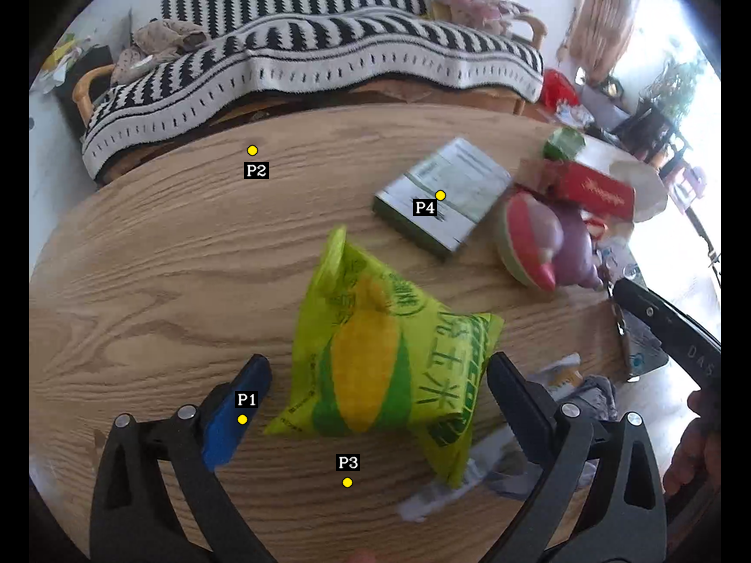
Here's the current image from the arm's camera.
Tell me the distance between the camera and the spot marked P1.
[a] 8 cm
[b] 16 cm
a
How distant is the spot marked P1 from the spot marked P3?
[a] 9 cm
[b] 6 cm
b
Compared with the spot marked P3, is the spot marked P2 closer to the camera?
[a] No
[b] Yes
a
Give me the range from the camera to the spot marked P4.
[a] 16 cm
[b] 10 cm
a
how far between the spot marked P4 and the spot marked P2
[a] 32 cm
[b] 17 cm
b
